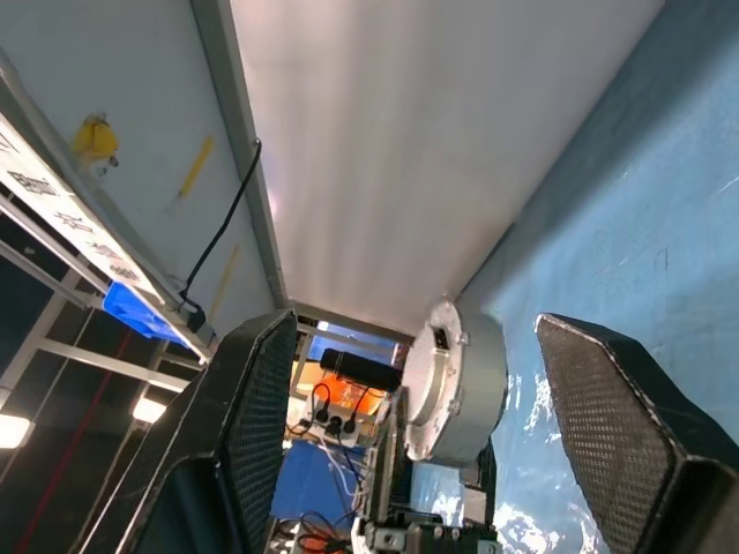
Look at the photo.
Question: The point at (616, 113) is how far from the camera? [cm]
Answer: 45.6

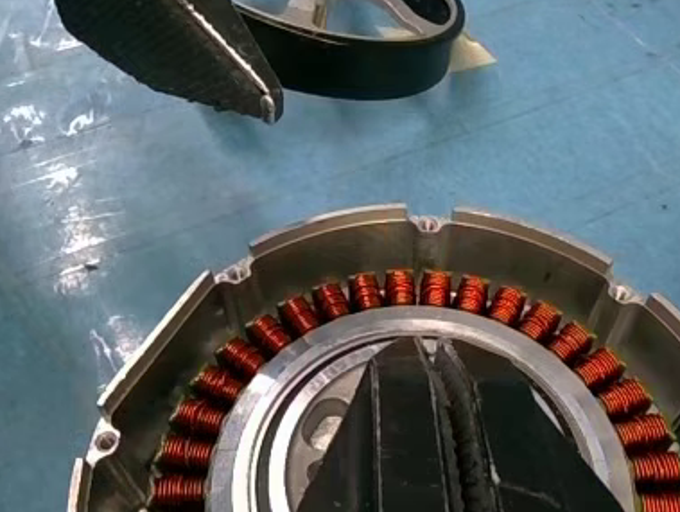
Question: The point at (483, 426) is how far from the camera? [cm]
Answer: 7.1

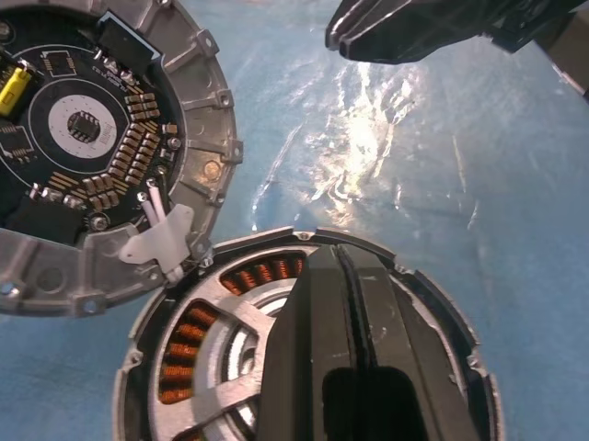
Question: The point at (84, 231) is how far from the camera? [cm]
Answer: 9.2

